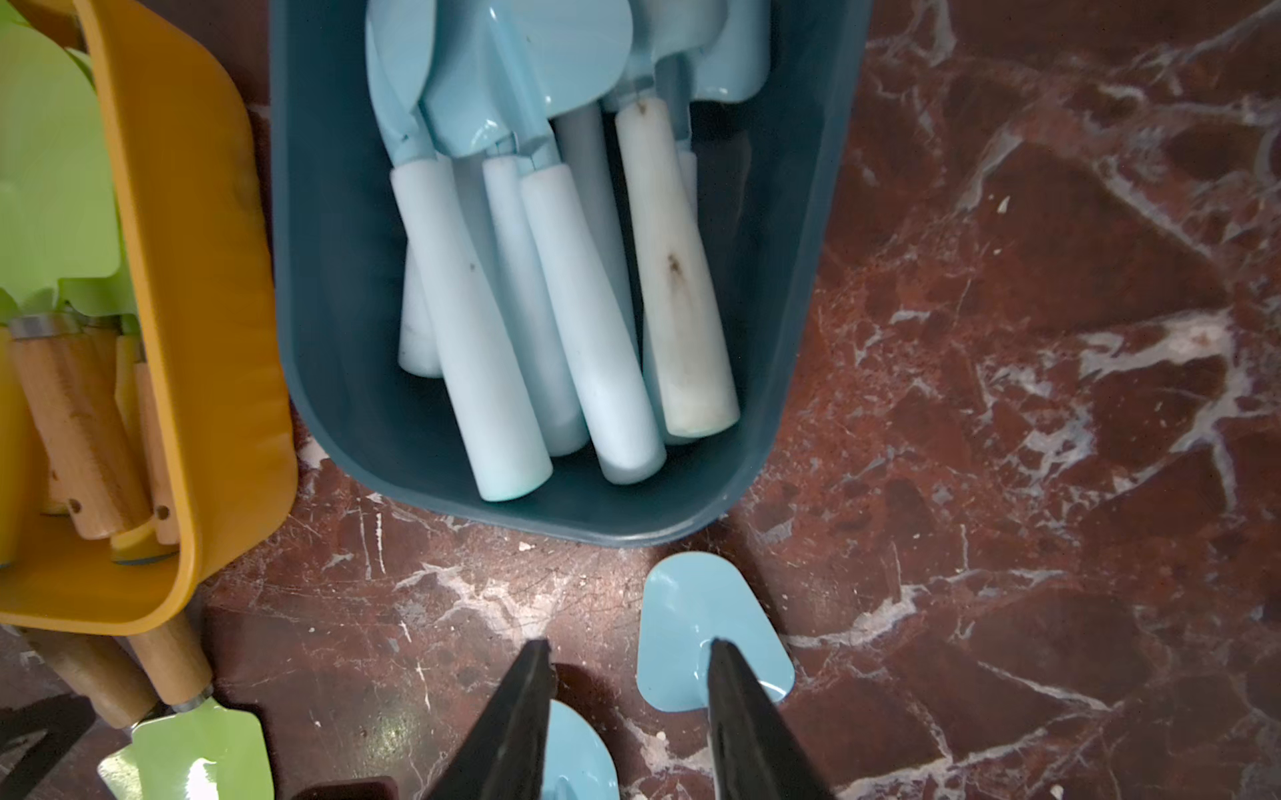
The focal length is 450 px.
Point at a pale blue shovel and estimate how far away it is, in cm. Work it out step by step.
Position in the image: (700, 604)
Opposite edges: (639, 636), (770, 623)
Size in pixels = sqrt((770 - 639)**2 + (636 - 623)**2) = 132 px
Physical size ~ 6.0 cm
Depth = focal length * physical size / size in pixels = 450 * 6.0 / 132 = 20.5 cm
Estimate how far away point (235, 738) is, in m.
0.273
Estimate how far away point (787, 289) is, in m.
0.129
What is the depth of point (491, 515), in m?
0.153
